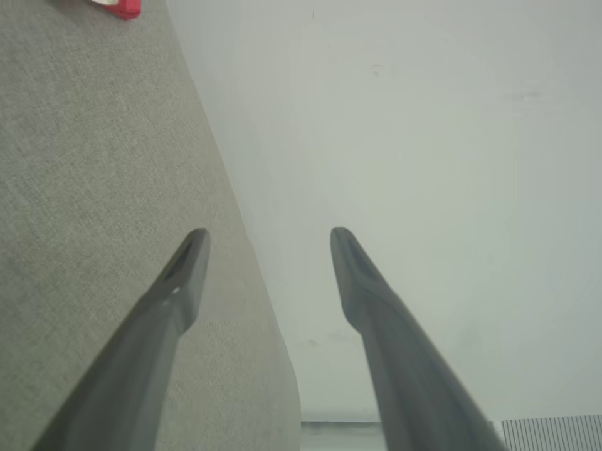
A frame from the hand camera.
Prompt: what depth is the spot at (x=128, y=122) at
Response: about 213 millimetres

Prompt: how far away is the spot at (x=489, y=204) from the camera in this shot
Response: about 680 millimetres

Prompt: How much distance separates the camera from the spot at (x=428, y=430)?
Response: about 54 millimetres

